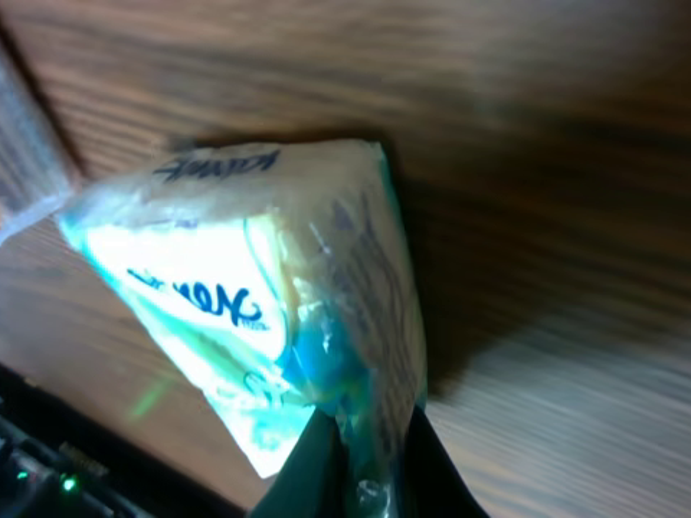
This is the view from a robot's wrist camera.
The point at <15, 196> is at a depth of 0.10 meters.
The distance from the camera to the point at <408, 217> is 0.07 meters.
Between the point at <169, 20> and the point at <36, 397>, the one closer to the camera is the point at <169, 20>.
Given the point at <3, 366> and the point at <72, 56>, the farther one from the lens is the point at <3, 366>.
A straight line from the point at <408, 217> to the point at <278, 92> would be 0.03 meters long.
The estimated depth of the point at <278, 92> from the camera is 0.07 meters.
